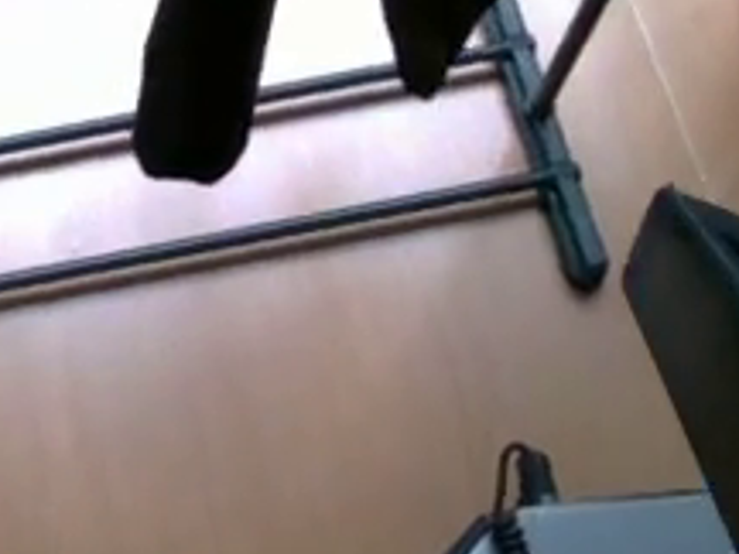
Measured from the camera, point (289, 90) is 1.3 m away.
In this image, the depth of point (155, 473) is roughly 1.1 m.
Relative to the camera, point (511, 169) sits at a depth of 1.3 m.
From point (665, 500) to point (532, 299) it is 0.3 m.
The estimated depth of point (412, 176) from the camera is 1.3 m.
From where the picture was taken, point (559, 453) is about 1.2 m away.
Point (289, 90) and point (559, 453) sit about 0.5 m from each other.
